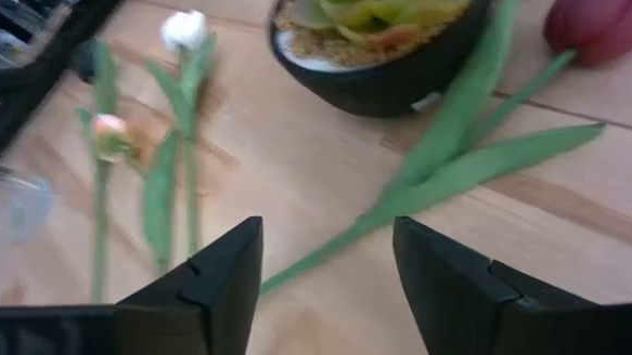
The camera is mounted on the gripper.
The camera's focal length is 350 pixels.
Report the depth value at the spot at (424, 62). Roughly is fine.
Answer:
About 13 centimetres
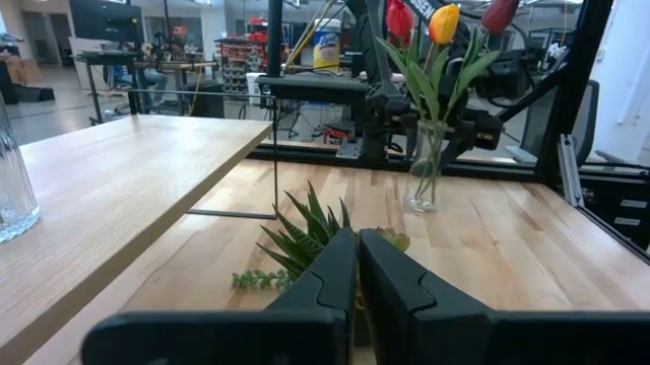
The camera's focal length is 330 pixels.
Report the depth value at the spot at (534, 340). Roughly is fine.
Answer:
About 4 centimetres
